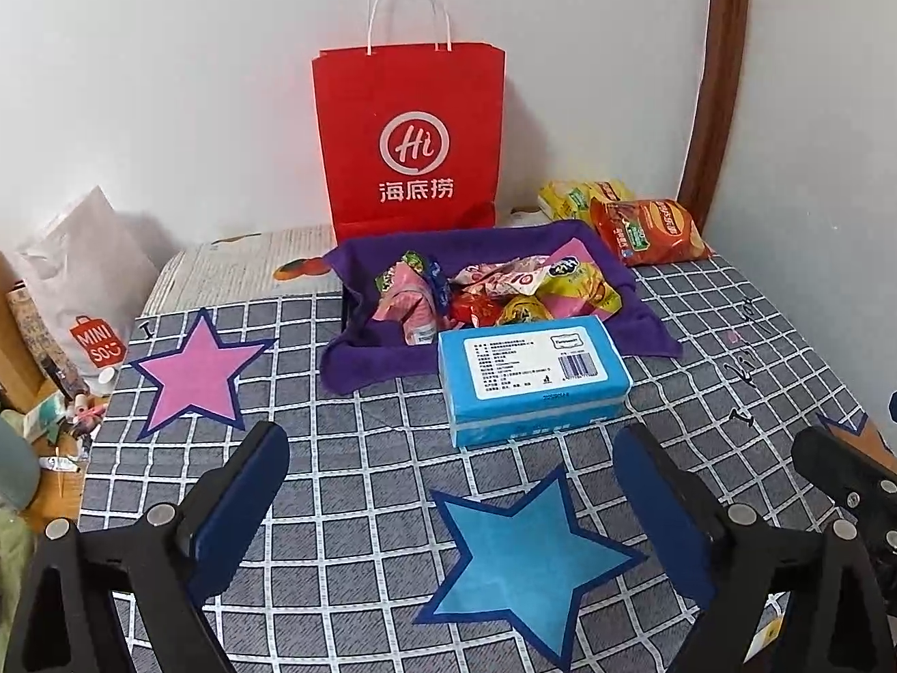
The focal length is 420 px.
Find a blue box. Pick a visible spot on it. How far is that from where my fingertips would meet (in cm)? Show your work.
Where the fingertips would meet: at (449, 419), depth: about 13.1 cm
Blue box: at (524, 379), depth: about 33.3 cm
Forward = object depth - fingertip depth = 33.3 - 13.1 = 20.2 cm
Right of the fingertips: about 6.1 cm
Down from the fingertips: about 2.1 cm
Distance = sqrt(forward^2 + right^2 + down^2) = sqrt(20.2^2 + 6.1^2 + 2.1^2) = 21.2 cm
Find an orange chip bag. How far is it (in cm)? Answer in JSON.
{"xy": [646, 231], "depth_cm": 54.7}
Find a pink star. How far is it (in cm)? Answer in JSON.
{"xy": [194, 376], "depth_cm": 39.1}
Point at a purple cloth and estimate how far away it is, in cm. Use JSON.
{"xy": [373, 351], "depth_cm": 38.1}
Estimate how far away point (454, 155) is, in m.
0.502
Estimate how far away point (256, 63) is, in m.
0.460
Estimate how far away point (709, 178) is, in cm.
70.8
